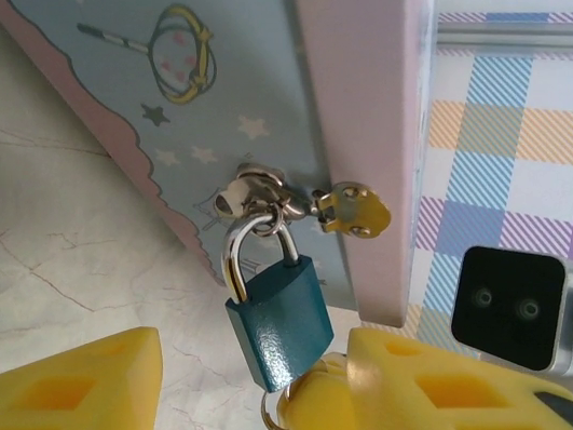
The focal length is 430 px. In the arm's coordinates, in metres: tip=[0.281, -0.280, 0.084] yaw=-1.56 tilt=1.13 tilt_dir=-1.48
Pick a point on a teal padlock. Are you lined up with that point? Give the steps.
Teal padlock: at (278, 318)
Spot straight below the gripper: (45, 279)
Error right in the picture ~ 0.011 m
Error up in the picture ~ 0.001 m
Picture right, in the arm's axes = (cos(yaw), sin(yaw)) = (cos(-1.56), sin(-1.56)) = (0.011, -1.000)
Picture up, in the arm's axes = (-sin(yaw), cos(yaw)) = (1.000, 0.011)
Move = error right * picture right + error up * picture up = 0.011 * (0.011, -1.000) + 0.001 * (1.000, 0.011) = (0.001, -0.011) m
Goal = tip + move = (0.281, -0.280) + (0.001, -0.011) = (0.282, -0.291) m
Distance to move = sqrt(0.001**2 + (-0.011)**2) = 0.011 m
Lined up (within 0.02 m)? 0.011 < 0.02, so yes
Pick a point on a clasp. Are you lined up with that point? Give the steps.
Clasp: at (255, 191)
Spot straight below the gripper: (45, 279)
Error right in the picture ~ 0.019 m
Error up in the picture ~ 0.029 m
Picture right, in the arm's axes = (cos(yaw), sin(yaw)) = (cos(-1.56), sin(-1.56)) = (0.011, -1.000)
Picture up, in the arm's axes = (-sin(yaw), cos(yaw)) = (1.000, 0.011)
Move = error right * picture right + error up * picture up = 0.019 * (0.011, -1.000) + 0.029 * (1.000, 0.011) = (0.029, -0.019) m
Goal = tip + move = (0.281, -0.280) + (0.029, -0.019) = (0.310, -0.299) m
Distance to move = sqrt(0.029**2 + (-0.019)**2) = 0.035 m
Lined up (within 0.02 m)? 0.035 >= 0.02, so no
